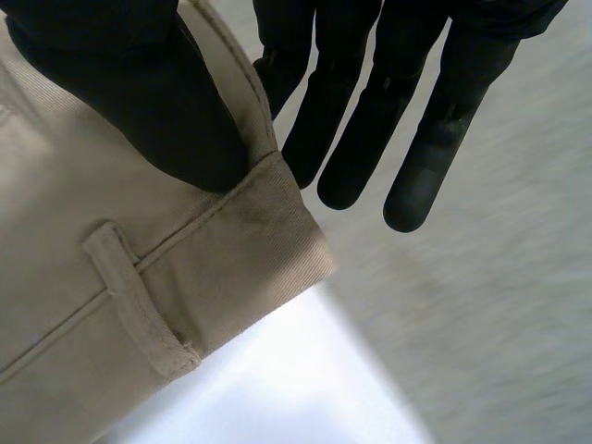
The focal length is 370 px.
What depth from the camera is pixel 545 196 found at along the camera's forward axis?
1.695 feet

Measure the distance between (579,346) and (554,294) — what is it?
0.082 meters

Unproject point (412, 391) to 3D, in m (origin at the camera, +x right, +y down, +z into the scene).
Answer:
(0.214, 0.310, 0.649)

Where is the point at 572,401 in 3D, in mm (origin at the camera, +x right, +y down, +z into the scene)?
(419, 274, 542)

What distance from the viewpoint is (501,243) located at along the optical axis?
1.807 ft

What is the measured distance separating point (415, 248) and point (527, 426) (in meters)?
0.330

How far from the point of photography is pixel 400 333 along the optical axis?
0.643 m

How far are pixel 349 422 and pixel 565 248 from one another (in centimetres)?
40.3

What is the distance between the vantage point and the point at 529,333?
1.814 feet

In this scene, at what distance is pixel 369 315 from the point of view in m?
0.662

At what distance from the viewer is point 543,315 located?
541mm

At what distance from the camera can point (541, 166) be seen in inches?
20.19

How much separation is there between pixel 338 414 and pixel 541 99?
0.534 metres

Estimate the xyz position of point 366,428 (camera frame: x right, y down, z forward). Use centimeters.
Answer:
(11.4, 32.3, 55.6)

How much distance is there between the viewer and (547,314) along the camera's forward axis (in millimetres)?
538

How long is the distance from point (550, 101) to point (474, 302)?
314 millimetres

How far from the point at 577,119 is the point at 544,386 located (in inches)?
15.64

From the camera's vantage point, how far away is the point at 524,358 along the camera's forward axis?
56.2 centimetres
